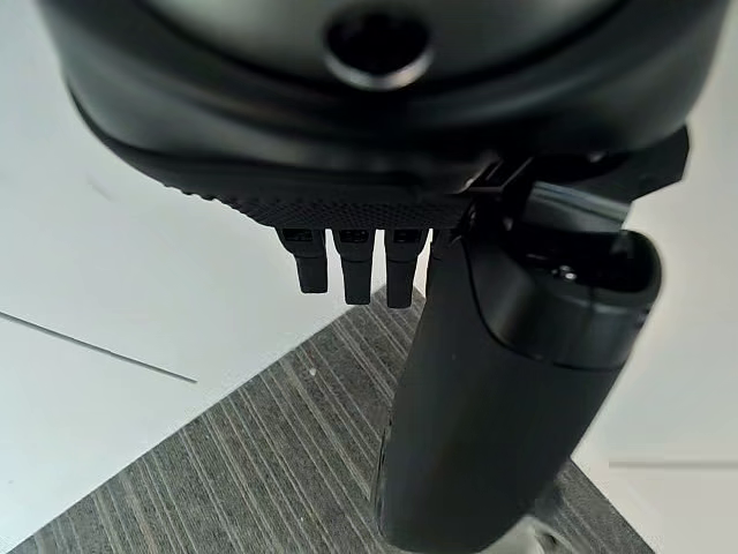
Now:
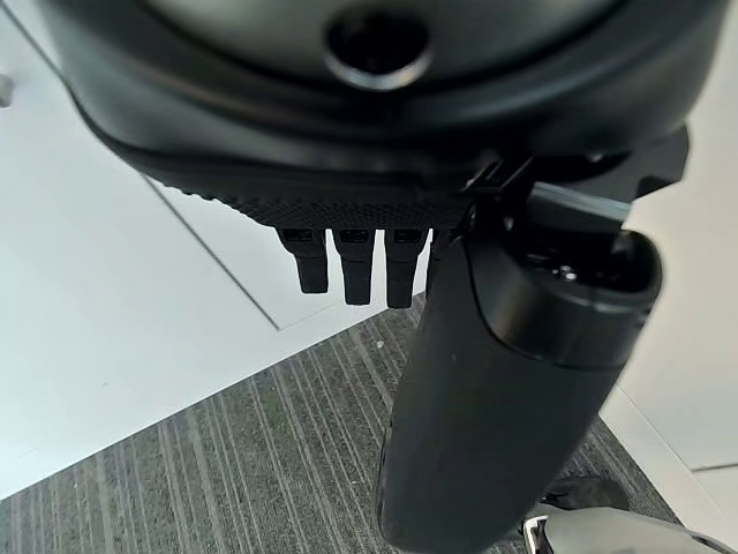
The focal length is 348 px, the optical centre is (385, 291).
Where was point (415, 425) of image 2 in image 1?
on the gripper
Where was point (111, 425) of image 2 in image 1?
[43, 505]
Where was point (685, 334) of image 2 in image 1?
hidden
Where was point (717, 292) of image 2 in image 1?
hidden
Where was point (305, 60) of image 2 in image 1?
on the gripper
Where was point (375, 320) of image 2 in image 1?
[305, 347]
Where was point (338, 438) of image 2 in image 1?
[281, 477]
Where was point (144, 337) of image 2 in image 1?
[40, 430]
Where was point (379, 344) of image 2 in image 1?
[312, 372]
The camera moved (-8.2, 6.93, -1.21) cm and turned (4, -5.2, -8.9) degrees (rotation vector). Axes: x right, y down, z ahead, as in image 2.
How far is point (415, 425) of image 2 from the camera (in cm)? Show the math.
Same point in image 1: it moves with the camera, so can't triangulate
Estimated depth ~ 8.6 cm
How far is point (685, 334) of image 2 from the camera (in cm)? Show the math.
Same point in image 1: hidden, so can't triangulate
Estimated depth ~ 32.8 cm
